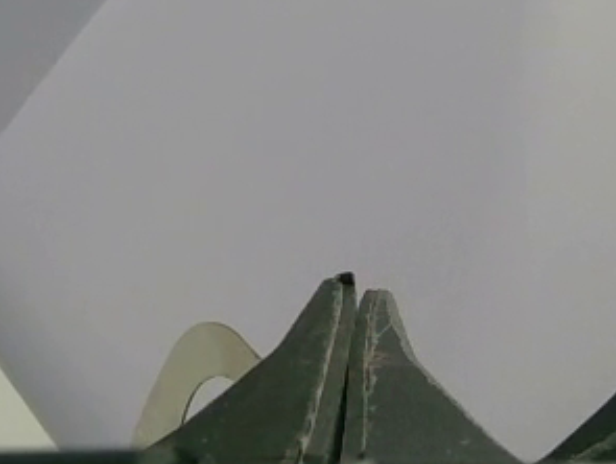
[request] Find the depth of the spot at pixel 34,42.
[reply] The spot at pixel 34,42 sits about 93.4 cm away.
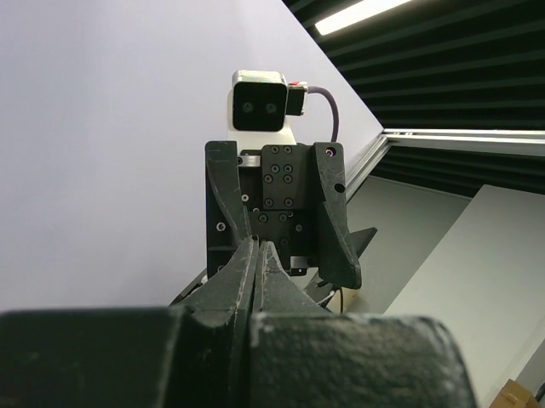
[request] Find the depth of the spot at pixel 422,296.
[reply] The spot at pixel 422,296 sits about 275.9 cm away.
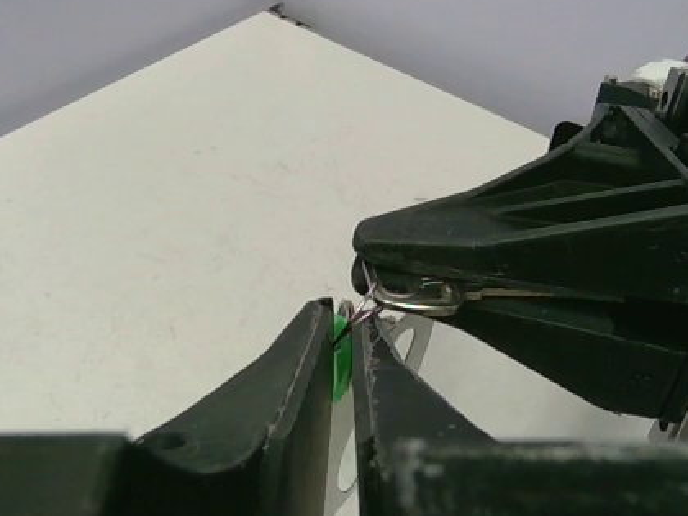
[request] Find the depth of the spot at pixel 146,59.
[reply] The spot at pixel 146,59 sits about 78.8 cm away.
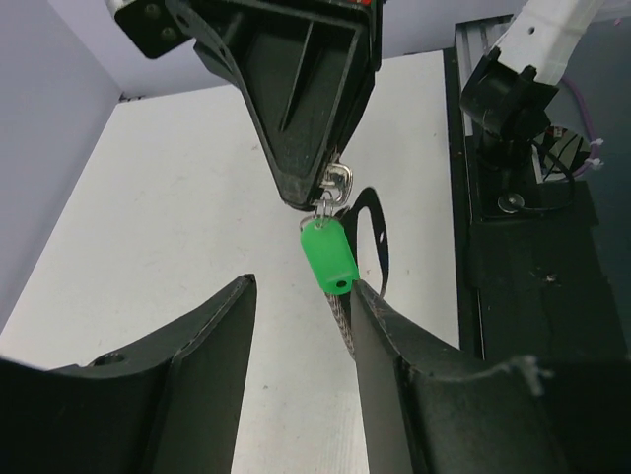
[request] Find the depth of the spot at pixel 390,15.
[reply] The spot at pixel 390,15 sits about 67.4 cm away.
